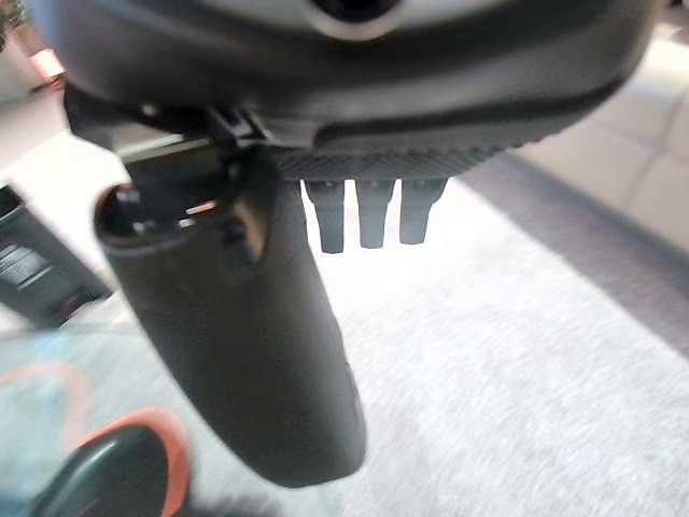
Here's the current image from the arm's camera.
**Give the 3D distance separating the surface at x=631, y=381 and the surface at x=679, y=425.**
about 74 millimetres

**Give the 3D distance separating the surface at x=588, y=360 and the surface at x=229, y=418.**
about 625 millimetres

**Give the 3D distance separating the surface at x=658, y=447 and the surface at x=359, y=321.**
about 475 millimetres

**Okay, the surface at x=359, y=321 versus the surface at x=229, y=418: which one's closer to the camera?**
the surface at x=229, y=418

